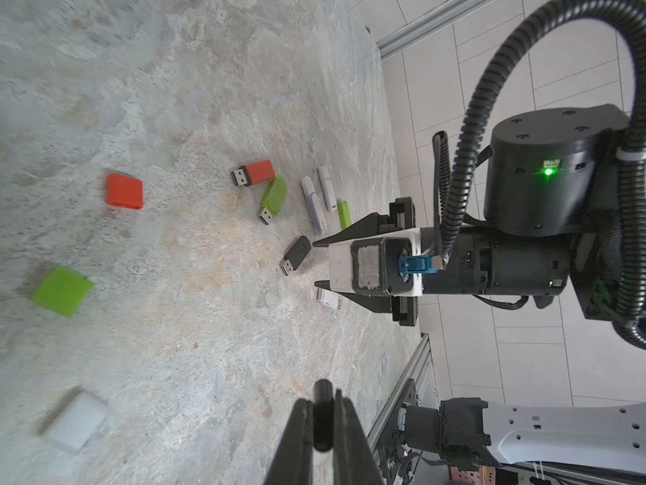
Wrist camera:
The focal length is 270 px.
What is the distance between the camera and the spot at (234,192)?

About 23.3 cm.

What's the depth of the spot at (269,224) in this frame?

About 25.8 cm.

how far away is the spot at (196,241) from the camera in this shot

About 19.5 cm.

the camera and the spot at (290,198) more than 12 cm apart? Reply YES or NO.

YES.

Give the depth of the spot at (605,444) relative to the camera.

About 30.0 cm.

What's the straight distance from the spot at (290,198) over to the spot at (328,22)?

About 31.9 cm.

